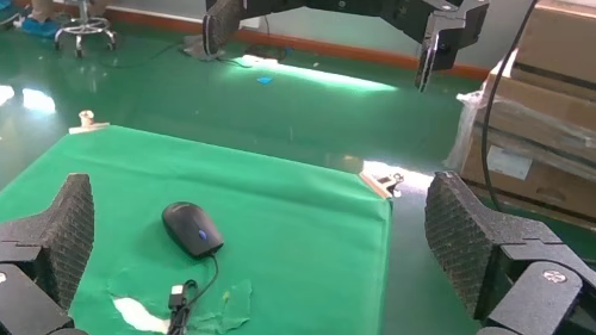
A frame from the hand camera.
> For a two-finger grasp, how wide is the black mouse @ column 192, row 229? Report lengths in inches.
Approx. 2.4 inches.
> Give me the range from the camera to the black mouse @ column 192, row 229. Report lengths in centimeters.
Approx. 73.9 centimeters.
